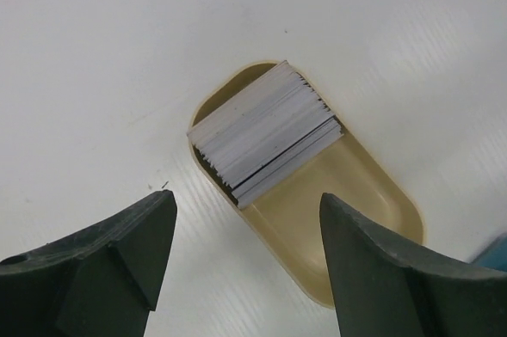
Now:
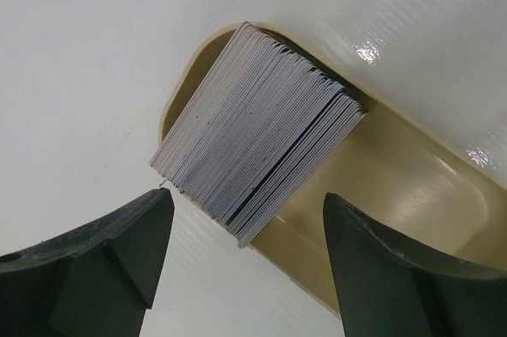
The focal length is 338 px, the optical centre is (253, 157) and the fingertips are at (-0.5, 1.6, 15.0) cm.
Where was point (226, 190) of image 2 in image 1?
[241, 164]
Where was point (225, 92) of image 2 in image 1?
[261, 98]
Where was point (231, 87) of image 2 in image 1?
[266, 96]
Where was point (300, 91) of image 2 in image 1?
[310, 110]
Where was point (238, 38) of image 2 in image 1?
[277, 68]
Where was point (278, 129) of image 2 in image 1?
[290, 129]
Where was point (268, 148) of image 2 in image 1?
[280, 140]
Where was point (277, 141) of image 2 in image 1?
[287, 137]
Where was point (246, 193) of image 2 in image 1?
[256, 168]
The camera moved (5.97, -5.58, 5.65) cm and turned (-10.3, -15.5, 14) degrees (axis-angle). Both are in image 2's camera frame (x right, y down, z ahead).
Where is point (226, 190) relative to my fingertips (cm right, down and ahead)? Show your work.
Same point in image 1: (241, 164)
Lens distortion: small
Without the rotation = (241, 164) rotated by (10.3, 15.5, -14) degrees = (328, 94)
Shift in x = 328 - 226 = 102 px
Pixels from centre = 328 - 253 = 75 px
Depth = (focal length * move right - pixels from centre * move ahead) / shift = (338 * 5.97 - 75 * 5.65) / 102 = (2017.86 - 423.75) / 102 = 1594.11 / 102 = 15.6 cm
Right of the camera = (x - centre x) * depth / focal length = (226 - 253) * 15.6 / 338 = -1.2 cm
Down from the camera = (y - centre y) * depth / focal length = (190 - 157) * 15.6 / 338 = 1.5 cm
Offset = (right, down, depth) - fingertips = (-1.2, 1.5, 15.6) - (-0.5, 1.6, 15.0) = (-0.7, -0.1, 0.6) cm
Between the fingers? maybe
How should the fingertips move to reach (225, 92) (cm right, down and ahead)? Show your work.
Same point in image 1: (261, 98)
Lens distortion: small
Without the rotation = (261, 98) rotated by (10.3, 15.5, -14) degrees = (333, 17)
Shift in x = 333 - 225 = 108 px
Pixels from centre = 333 - 253 = 80 px
Depth = (focal length * move right - pixels from centre * move ahead) / shift = (338 * 5.97 - 80 * 5.65) / 108 = (2017.86 - 452) / 108 = 1565.86 / 108 = 14.5 cm
Right of the camera = (x - centre x) * depth / focal length = (225 - 253) * 14.5 / 338 = -1.2 cm
Down from the camera = (y - centre y) * depth / focal length = (92 - 157) * 14.5 / 338 = -2.8 cm
Offset = (right, down, depth) - fingertips = (-1.2, -2.8, 14.5) - (-0.5, 1.6, 15.0) = (-0.7, -4.4, -0.5) cm
Between the fingers? no
